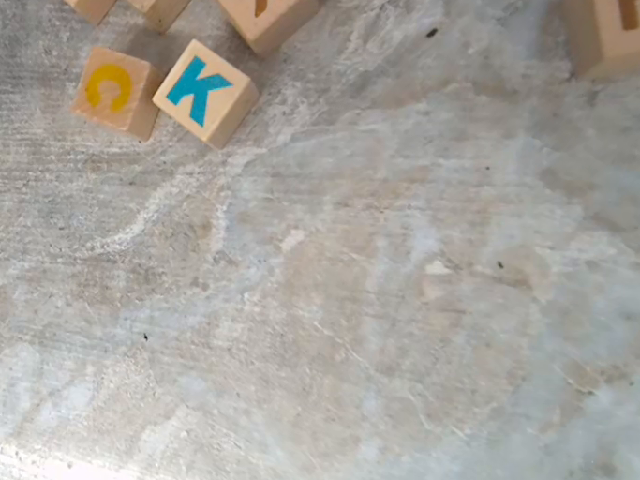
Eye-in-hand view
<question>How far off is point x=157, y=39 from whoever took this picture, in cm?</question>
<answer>28.8 centimeters</answer>
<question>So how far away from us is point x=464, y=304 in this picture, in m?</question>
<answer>0.281 meters</answer>
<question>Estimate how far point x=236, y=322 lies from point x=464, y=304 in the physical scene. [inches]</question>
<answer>3.4 inches</answer>
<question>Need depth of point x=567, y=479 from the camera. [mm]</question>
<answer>278 millimeters</answer>
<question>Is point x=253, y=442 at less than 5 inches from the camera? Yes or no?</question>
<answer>No</answer>
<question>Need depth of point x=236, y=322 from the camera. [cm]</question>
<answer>28.5 centimeters</answer>
